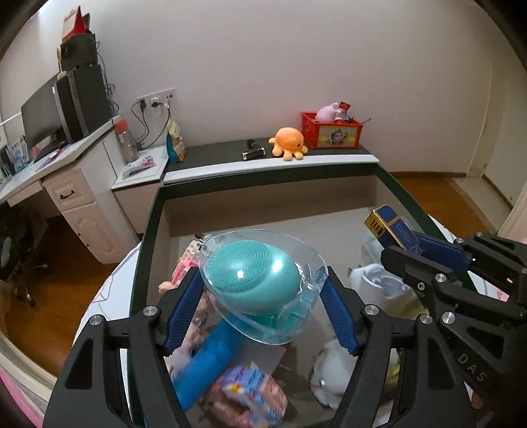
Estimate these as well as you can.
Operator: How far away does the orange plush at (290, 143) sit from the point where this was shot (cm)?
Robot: Roughly 93.5 cm.
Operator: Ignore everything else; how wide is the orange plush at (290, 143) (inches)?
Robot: Roughly 6.6 in.
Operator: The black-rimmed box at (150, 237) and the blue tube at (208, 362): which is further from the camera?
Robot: The black-rimmed box.
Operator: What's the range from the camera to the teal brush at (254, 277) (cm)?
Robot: Roughly 8.8 cm.
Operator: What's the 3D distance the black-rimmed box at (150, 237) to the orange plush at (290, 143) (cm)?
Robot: Roughly 89.3 cm.
